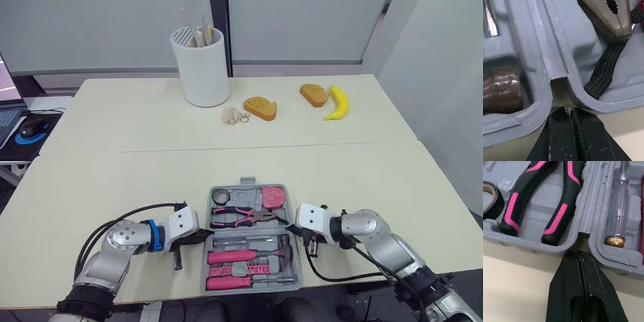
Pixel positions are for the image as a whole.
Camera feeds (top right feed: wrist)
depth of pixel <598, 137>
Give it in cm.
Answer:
About 7.4cm.
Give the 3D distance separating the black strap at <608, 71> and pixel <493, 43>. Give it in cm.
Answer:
About 5.3cm.
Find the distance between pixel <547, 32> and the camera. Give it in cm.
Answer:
About 9.8cm.
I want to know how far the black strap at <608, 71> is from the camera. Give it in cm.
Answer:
About 10.1cm.
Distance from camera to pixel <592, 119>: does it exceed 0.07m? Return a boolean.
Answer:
True
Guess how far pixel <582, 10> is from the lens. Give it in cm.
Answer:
About 10.7cm.
